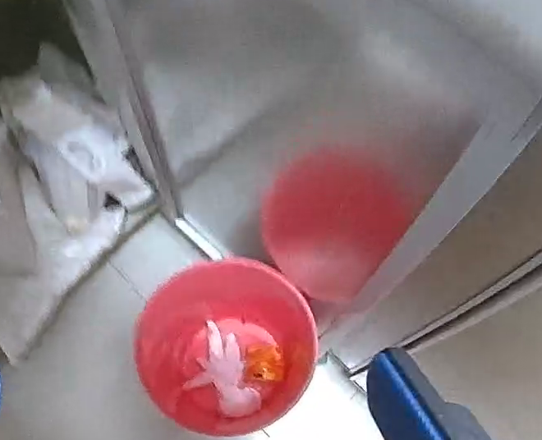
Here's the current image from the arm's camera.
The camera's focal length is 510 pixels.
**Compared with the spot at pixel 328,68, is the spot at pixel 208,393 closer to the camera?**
Nope

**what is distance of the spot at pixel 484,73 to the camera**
15.4 cm

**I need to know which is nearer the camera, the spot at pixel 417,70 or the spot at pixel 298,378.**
The spot at pixel 417,70

